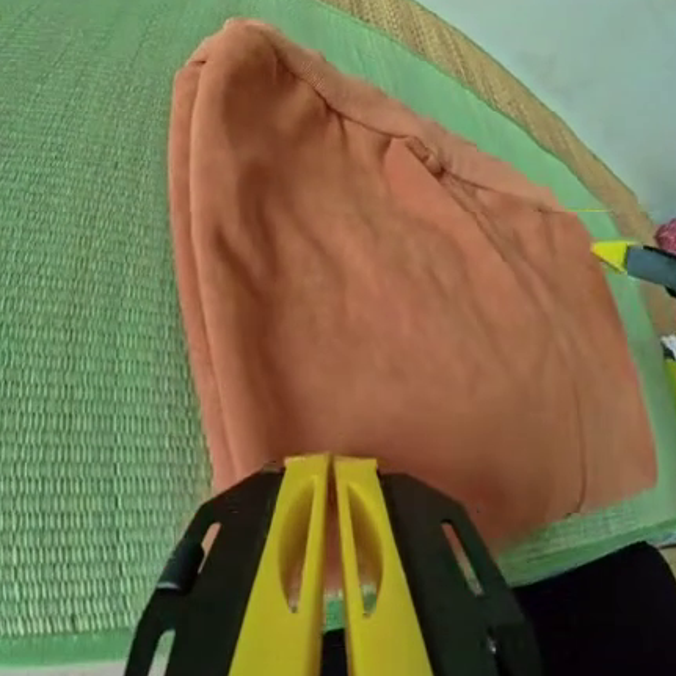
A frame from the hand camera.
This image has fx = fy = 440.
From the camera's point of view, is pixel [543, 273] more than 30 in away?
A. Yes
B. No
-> B.
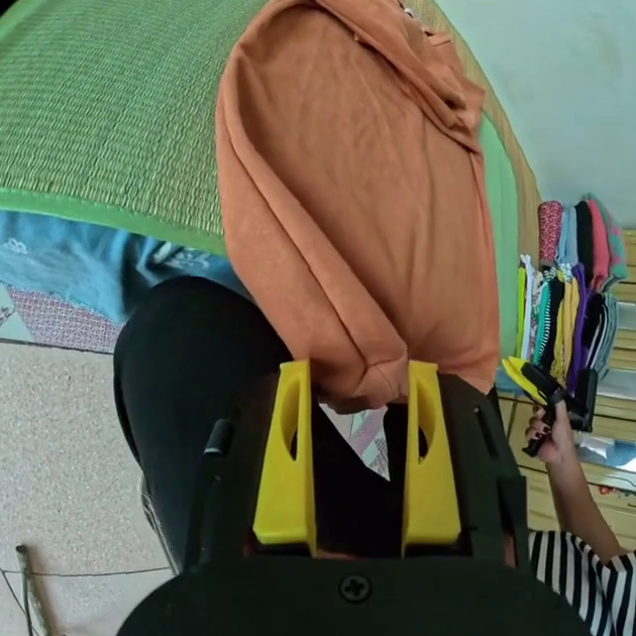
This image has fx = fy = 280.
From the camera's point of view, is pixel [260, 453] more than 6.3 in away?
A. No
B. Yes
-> A.
